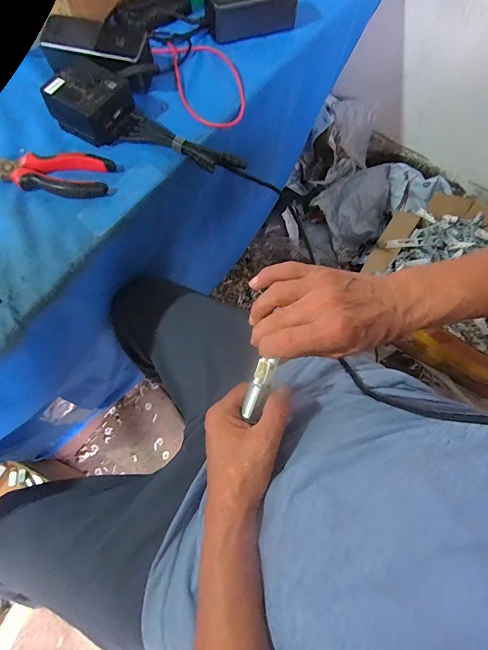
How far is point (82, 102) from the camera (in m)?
0.409
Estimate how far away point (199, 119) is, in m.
0.472
